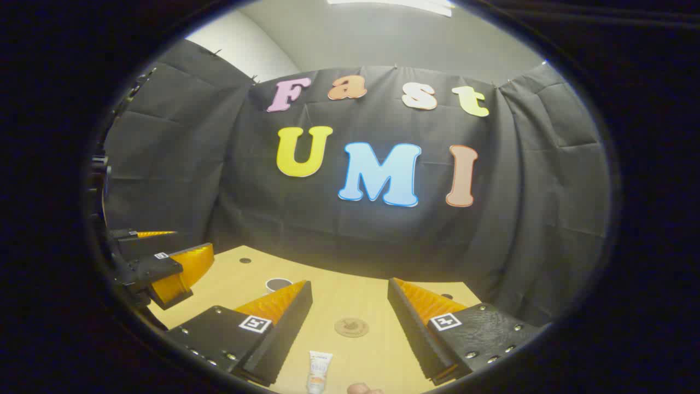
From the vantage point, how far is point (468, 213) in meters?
0.705

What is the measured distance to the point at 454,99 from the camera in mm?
731

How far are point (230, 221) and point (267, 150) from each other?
0.575 m

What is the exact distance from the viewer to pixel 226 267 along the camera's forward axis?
1.690ft

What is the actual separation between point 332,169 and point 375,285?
633 mm

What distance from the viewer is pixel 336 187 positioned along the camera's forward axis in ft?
2.782

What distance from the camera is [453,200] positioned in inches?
28.34

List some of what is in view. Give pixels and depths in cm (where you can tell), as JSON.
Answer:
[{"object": "round coaster", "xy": [352, 326], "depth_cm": 37.5}, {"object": "toothpaste", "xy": [319, 371]}]

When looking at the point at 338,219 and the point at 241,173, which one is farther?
the point at 241,173

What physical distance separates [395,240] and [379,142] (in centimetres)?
53.9

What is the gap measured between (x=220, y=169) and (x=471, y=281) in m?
1.711

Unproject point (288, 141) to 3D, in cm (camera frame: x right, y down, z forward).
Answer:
(-36.0, -38.9, 90.6)

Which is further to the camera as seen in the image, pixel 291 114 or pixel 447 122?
pixel 291 114

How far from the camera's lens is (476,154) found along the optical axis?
70.0 cm

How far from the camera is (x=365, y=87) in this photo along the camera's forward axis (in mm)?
841

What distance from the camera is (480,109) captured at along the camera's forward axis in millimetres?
691

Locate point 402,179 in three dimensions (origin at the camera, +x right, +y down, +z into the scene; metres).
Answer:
(0.230, -0.114, 0.778)
